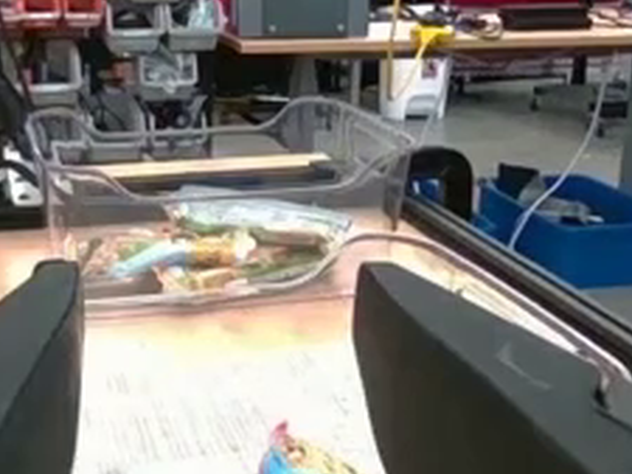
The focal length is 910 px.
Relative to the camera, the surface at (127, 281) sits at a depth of 60.0 centimetres.
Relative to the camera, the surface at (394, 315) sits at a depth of 9.7 centimetres.
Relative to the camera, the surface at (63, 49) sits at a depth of 222.5 centimetres.
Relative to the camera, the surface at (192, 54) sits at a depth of 226.4 centimetres.
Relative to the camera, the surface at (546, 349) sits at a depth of 8.8 centimetres.
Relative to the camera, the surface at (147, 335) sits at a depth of 56.0 centimetres.
